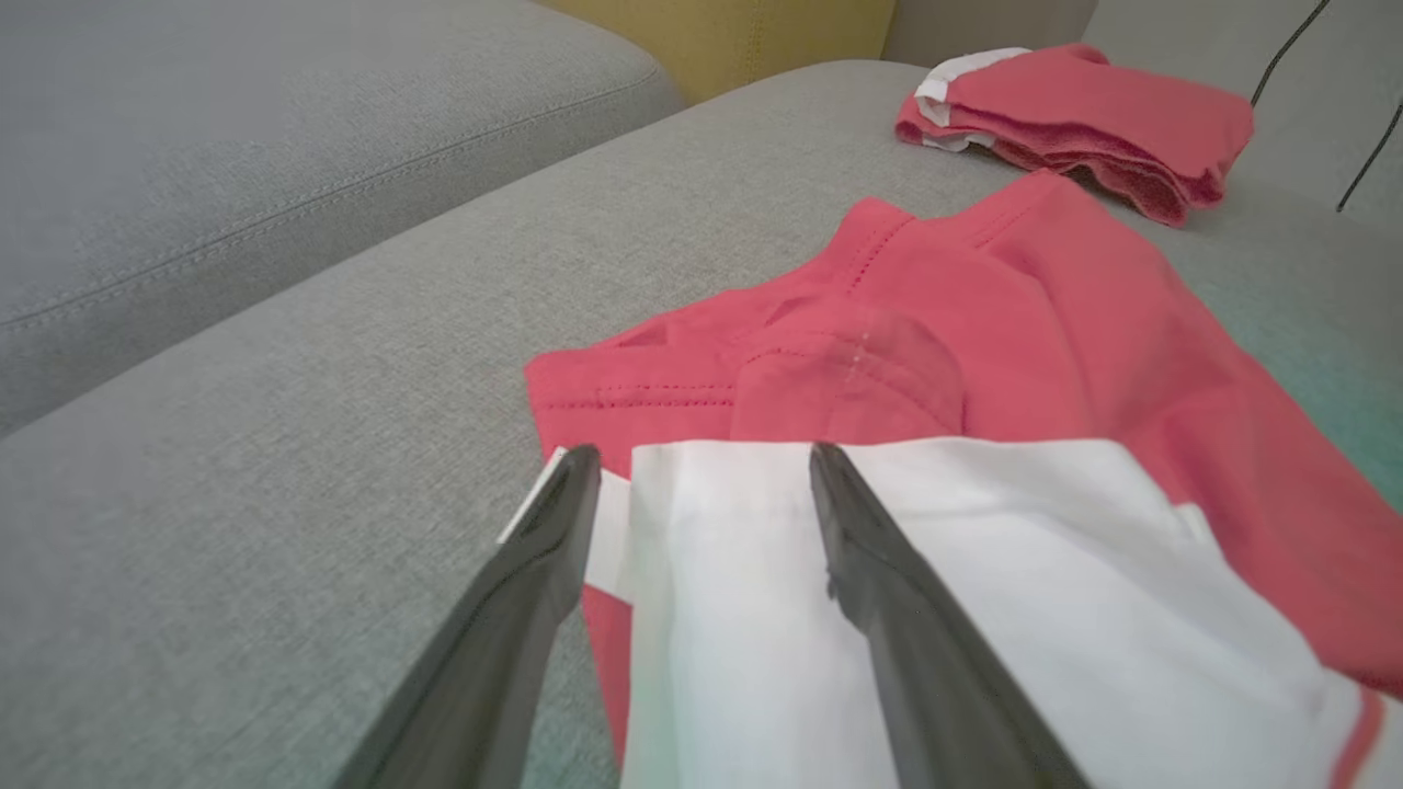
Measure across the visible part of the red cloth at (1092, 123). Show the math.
Actual size ≈ 13.0 cm
Opposite edges: (954, 80), (1229, 167)
Size in the image = √((1229 − 954)² + (167 − 80)²) = 288 px
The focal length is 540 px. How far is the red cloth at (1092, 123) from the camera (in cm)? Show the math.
Depth = focal length × actual size ÷ size in the image = 540 × 13.0 ÷ 288 = 24.4 cm
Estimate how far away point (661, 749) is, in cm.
8.9
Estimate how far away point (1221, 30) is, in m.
0.63
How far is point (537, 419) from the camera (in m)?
0.14
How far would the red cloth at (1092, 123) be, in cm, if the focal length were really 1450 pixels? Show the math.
Depth = focal length × actual size ÷ size in the image = 1450 × 13.0 ÷ 288 = 65.5 cm
